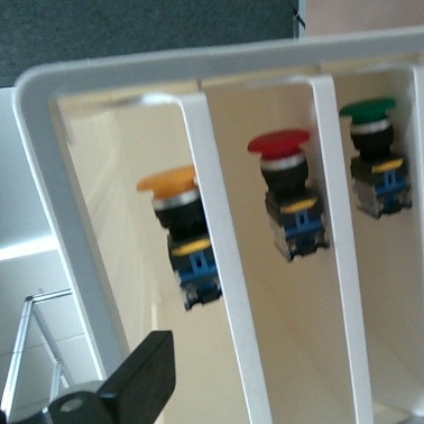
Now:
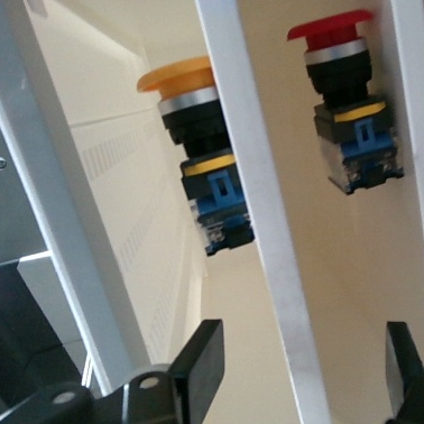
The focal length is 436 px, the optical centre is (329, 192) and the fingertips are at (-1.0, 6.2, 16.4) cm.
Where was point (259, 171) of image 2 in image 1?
[229, 260]
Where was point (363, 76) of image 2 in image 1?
[302, 178]
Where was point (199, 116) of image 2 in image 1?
[182, 211]
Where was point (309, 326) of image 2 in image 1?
[259, 361]
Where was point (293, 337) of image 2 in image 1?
[248, 368]
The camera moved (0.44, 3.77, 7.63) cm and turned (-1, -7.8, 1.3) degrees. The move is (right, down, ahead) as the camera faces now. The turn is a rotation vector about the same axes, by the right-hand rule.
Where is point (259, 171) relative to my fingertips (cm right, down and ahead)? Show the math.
Match in image 1: (229, 260)
Lens distortion: small
With the camera's turn undone = (229, 260) rotated by (1, 7.8, -1.3) degrees = (292, 252)
Shift in y = 252 − 171 = 81 px
Pixels from centre = 252 − 192 = 60 px
Depth = (focal length × move down − pixels from centre × move ahead) / shift = (436 × 3.77 − 60 × 7.63) / 81 = (1643.72 − 457.8) / 81 = 1185.92 / 81 = 14.6 cm
Right of the camera = (x − centre x) × depth / focal length = (259 − 329) × 14.6 / 436 = -2.3 cm
Down from the camera = (y − centre y) × depth / focal length = (171 − 192) × 14.6 / 436 = -0.7 cm
From the fingertips = (right, down, depth) − fingertips = (-2.3, -0.7, 14.6) − (-1.0, 6.2, 16.4) = (-1.3, -6.9, -1.8) cm
If I closed now, would that point be between the fingertips? no
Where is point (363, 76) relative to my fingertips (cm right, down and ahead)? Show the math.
Match in image 1: (302, 178)
Lens distortion: small
With the camera's turn undone = (302, 178) rotated by (1, 7.8, -1.3) degrees = (361, 170)
Shift in y = 170 − 76 = 94 px
Pixels from centre = 170 − 192 = -22 px
Depth = (focal length × move down − pixels from centre × move ahead) / shift = (436 × 3.77 − (-22) × 7.63) / 94 = (1643.72 − (-167.86)) / 94 = 1811.58 / 94 = 19.3 cm
Right of the camera = (x − centre x) × depth / focal length = (363 − 329) × 19.3 / 436 = 1.5 cm
Down from the camera = (y − centre y) × depth / focal length = (76 − 192) × 19.3 / 436 = -5.1 cm
From the fingertips = (right, down, depth) − fingertips = (1.5, -5.1, 19.3) − (-1.0, 6.2, 16.4) = (2.5, -11.3, 2.9) cm
If I closed now, would that point be between the fingertips? no
